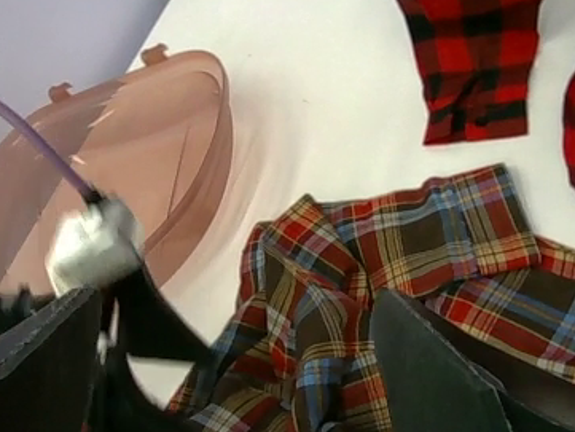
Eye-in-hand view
**Give an estimate of the distance between the spot at column 293, row 123 and the spot at column 32, row 335. Answer in cm.**
About 71.0cm apart.

**Depth estimate for the spot at column 50, row 314, please. Answer in cm.**
12.3cm or so.

**What's the 3D distance the spot at column 50, row 314 to the spot at column 500, row 39 in cm?**
Approximately 65.8cm.

**how much further back is the spot at column 500, row 39 compared to the spot at column 32, row 335
Answer in cm.**
That's about 57.4cm.

**Which of the spot at column 134, row 429 and the spot at column 297, row 54 is at the front, depth-wise?**
The spot at column 134, row 429 is closer.

**Depth of the spot at column 293, row 123 from the viewer in cm?**
Approximately 80.2cm.

**distance the spot at column 19, row 161 and the spot at column 134, row 429
Answer in cm.**
roughly 66.8cm

**In this picture, how far from the camera is the spot at column 19, row 161 in cm?**
Roughly 91.6cm.

